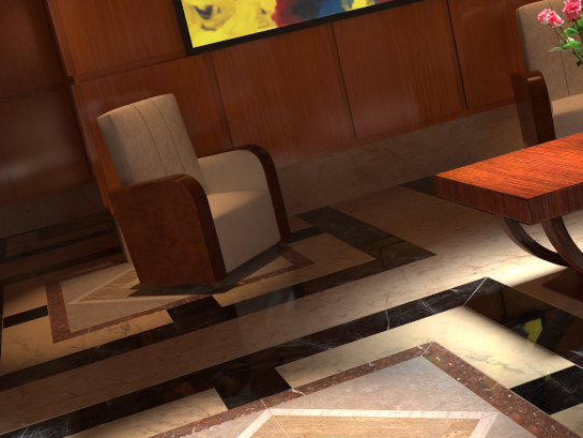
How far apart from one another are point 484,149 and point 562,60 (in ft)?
2.82

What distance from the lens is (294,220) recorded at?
19.4 ft

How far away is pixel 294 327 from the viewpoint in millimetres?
3970

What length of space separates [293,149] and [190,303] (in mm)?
1634

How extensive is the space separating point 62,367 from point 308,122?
246 centimetres

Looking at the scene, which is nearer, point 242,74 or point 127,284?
point 127,284

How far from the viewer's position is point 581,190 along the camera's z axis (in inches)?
120

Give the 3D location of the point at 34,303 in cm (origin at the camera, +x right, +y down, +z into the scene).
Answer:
(-145, 48, 538)

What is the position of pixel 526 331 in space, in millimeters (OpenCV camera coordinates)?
(836, 399, 3351)

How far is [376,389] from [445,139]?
3377mm

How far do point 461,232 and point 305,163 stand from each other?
1.53 metres

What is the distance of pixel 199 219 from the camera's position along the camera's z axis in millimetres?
4681

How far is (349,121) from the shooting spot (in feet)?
19.9

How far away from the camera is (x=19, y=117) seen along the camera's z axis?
7576mm

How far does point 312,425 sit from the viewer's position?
119 inches

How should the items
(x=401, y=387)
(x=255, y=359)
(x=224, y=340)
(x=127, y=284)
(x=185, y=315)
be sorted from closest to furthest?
(x=401, y=387)
(x=255, y=359)
(x=224, y=340)
(x=185, y=315)
(x=127, y=284)

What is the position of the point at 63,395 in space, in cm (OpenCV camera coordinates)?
(-91, 71, 381)

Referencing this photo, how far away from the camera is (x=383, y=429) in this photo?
287cm

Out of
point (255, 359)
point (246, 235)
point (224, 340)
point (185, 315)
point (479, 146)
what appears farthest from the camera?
point (479, 146)

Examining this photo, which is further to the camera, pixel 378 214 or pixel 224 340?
pixel 378 214

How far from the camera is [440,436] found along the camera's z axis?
2.75 meters

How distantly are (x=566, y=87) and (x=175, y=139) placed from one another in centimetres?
241

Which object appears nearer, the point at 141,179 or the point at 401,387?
the point at 401,387
